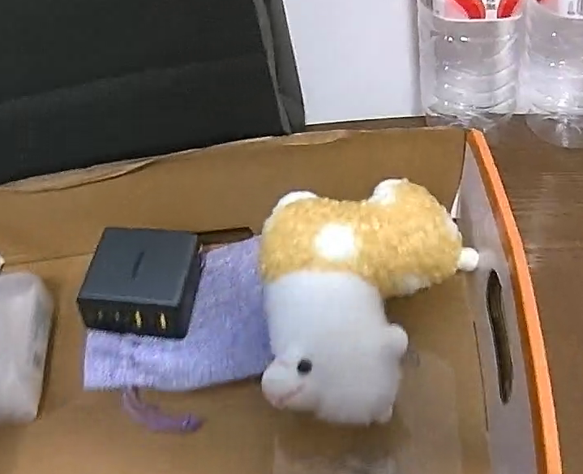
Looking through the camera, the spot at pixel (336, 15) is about 39.7 cm away.
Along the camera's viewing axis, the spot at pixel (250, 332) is 31.3 cm out.
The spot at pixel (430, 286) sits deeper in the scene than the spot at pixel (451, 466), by 6.9 cm.
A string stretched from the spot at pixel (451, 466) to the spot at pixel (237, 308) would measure 14.1 cm.
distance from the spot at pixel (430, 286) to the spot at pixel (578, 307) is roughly 8.6 cm
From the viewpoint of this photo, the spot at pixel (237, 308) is 32.6 cm away.
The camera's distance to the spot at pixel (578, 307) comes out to 30.8 cm.
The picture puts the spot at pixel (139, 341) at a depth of 31.9 cm.
